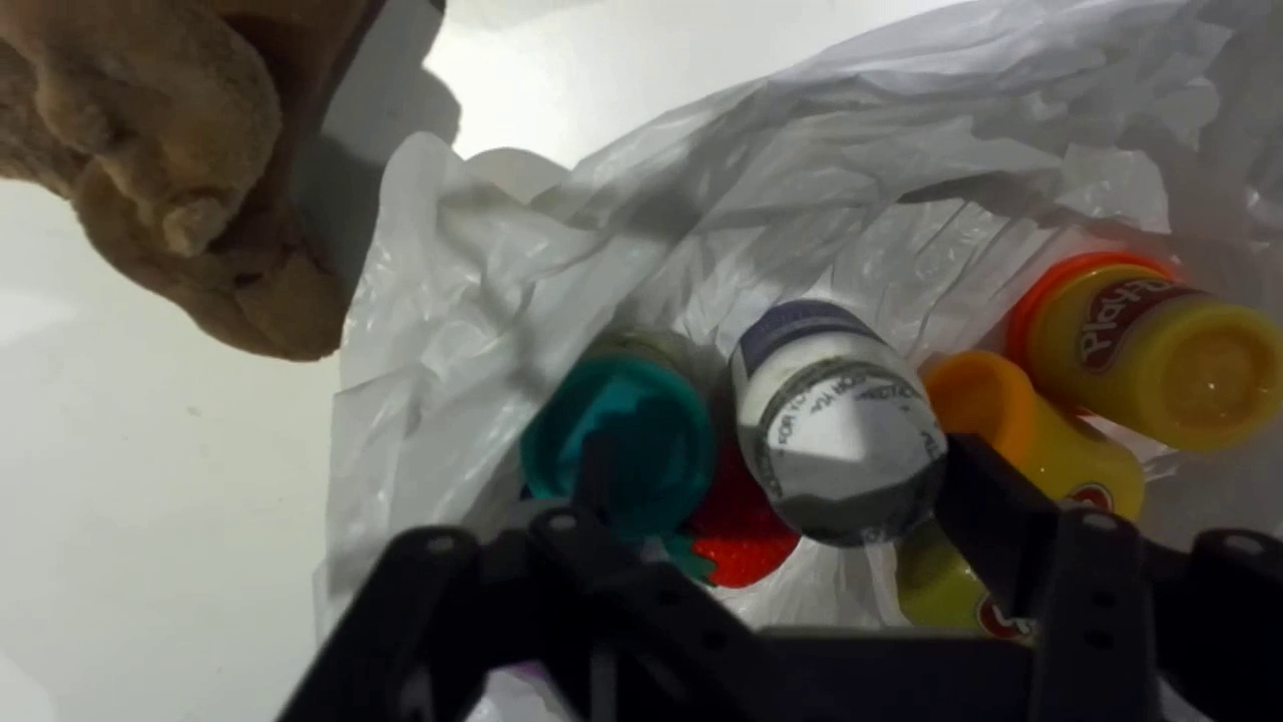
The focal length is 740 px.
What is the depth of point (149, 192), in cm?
15.3
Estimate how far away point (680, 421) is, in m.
0.189
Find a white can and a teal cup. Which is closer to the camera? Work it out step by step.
White can: at (853, 442), depth: about 14.9 cm
Teal cup: at (643, 432), depth: about 19.0 cm
Compare the depths: 14.9 < 19.0
Closer to the camera: white can
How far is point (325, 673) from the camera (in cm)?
8.7
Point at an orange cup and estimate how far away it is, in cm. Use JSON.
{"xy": [987, 395], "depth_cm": 20.7}
